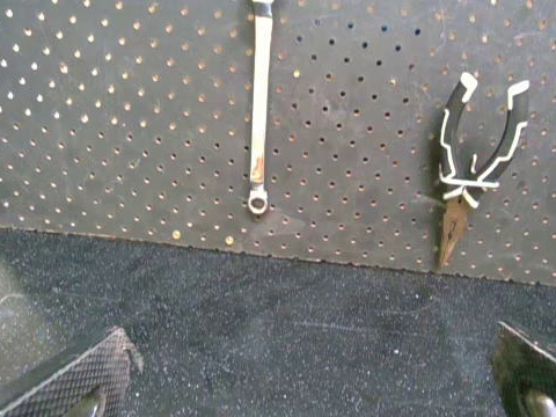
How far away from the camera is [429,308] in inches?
12.33

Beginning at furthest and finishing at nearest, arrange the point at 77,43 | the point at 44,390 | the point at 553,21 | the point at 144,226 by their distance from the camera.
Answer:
the point at 144,226 → the point at 77,43 → the point at 553,21 → the point at 44,390

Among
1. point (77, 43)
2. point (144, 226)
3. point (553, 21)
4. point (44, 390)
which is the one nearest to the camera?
point (44, 390)

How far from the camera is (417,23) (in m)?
0.277

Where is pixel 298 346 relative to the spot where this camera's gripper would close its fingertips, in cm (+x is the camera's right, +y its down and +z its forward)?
(0.9, 6.6, 18.0)

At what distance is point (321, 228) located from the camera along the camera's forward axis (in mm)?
352

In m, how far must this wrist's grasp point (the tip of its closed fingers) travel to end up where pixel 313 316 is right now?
0.214

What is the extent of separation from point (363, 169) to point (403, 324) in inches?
5.27

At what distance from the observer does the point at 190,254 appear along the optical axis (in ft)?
1.202

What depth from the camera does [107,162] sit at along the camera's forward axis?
1.158 ft

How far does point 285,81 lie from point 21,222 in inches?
11.78

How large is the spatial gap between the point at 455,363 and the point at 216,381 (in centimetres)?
17.2

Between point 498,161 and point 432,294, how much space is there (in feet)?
0.418

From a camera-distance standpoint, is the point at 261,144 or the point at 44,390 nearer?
the point at 44,390

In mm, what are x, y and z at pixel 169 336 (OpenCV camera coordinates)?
(-79, 95, 282)

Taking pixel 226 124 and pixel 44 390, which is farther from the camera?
pixel 226 124

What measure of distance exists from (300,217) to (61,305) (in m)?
0.208

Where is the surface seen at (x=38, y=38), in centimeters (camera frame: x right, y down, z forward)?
(-19.6, -13.9, 31.9)

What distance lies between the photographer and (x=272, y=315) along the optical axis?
0.303 m

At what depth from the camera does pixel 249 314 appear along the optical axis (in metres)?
0.302

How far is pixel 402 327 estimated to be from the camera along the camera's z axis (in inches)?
11.60

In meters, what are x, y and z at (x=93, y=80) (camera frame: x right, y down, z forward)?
(-0.155, -0.108, 0.326)

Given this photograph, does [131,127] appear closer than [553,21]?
No

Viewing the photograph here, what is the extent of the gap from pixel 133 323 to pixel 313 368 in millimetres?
139

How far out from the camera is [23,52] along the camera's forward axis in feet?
1.064

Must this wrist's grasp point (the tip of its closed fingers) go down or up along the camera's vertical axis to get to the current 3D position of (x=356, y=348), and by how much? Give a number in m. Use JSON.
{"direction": "down", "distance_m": 0.068}

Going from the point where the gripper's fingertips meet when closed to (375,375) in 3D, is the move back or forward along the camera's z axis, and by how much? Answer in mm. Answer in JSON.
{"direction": "forward", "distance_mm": 160}
